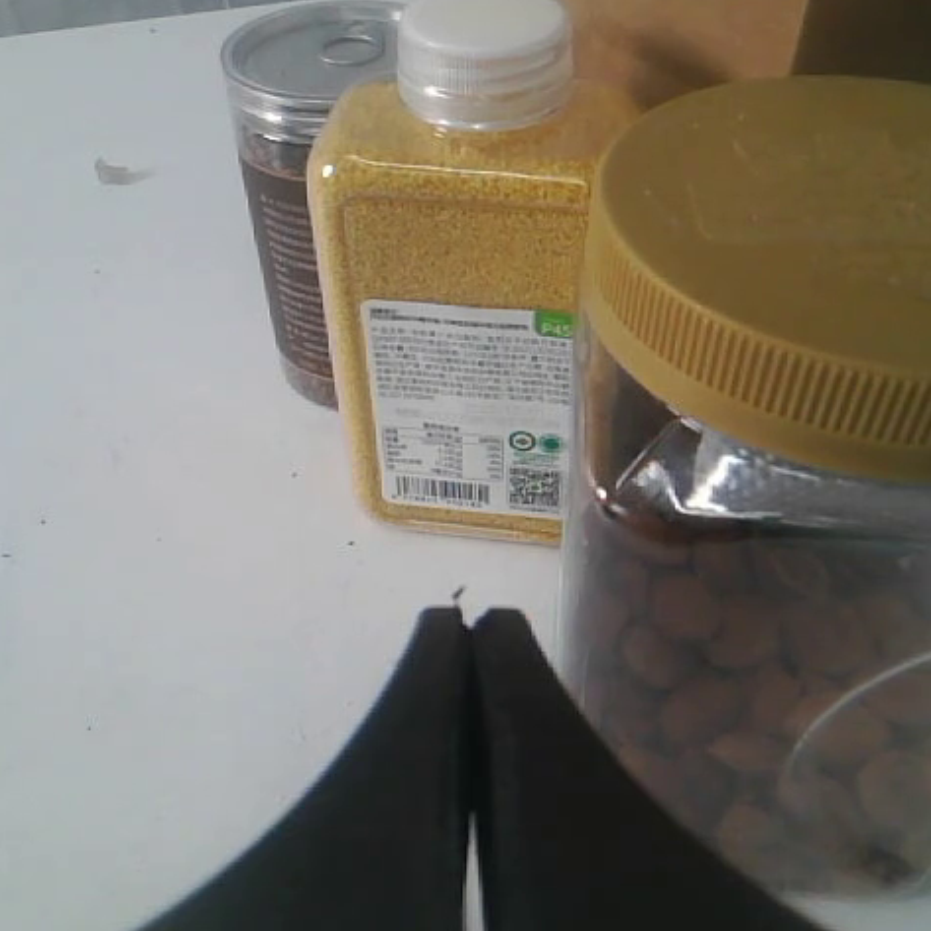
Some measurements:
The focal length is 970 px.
[request] Splitting the image down the middle, would the right piece hold more or less of the jar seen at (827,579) than the left piece?
[reply] more
[request] If the jar had to be moved to sit on the centre marker, should it go left or right?
[reply] left
[request] If the picture were mirrored top-to-bottom, would the jar then sit nearer the bottom edge than the cap seen at (487,54)?
[reply] no
